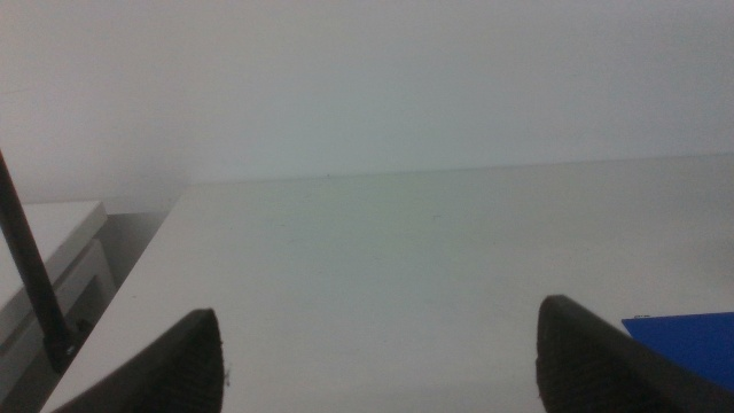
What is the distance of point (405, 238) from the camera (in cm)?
50.3

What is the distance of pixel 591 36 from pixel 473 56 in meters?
0.129

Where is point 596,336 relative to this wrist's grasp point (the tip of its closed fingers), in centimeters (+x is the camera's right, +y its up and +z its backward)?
(3.8, 0.7, 2.4)

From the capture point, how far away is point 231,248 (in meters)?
0.502

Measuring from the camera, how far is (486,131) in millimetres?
616

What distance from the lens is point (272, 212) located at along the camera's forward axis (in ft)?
1.867

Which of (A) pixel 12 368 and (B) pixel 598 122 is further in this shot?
(B) pixel 598 122

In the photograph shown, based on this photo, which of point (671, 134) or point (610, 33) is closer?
point (610, 33)

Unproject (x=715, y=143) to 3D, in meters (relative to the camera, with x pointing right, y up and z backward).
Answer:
(0.421, 0.076, -0.629)

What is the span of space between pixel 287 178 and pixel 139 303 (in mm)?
256

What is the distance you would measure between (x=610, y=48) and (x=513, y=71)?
108 mm

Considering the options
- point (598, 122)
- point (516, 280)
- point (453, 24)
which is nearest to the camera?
point (516, 280)

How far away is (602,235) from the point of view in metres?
0.486

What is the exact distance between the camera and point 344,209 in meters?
0.568

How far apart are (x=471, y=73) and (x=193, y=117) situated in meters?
0.323

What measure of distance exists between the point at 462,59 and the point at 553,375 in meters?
0.513

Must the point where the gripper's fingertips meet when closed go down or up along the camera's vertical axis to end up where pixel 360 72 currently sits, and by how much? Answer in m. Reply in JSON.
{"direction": "up", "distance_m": 0.181}

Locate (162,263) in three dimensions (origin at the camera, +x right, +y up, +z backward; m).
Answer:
(-0.189, -0.052, -0.482)

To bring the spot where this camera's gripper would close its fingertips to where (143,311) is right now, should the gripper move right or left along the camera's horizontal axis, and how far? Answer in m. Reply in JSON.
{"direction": "left", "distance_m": 0.183}

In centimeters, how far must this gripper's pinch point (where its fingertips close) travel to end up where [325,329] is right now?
27.7

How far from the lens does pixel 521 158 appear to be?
0.633m

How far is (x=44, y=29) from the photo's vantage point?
55.7 centimetres

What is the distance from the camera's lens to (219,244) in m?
0.508

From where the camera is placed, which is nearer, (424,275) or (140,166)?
(424,275)

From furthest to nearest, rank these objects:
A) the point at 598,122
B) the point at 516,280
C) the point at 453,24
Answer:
the point at 598,122, the point at 453,24, the point at 516,280

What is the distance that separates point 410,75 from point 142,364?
1.742 feet

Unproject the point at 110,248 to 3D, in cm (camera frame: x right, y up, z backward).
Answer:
(-33.2, -5.4, -67.8)
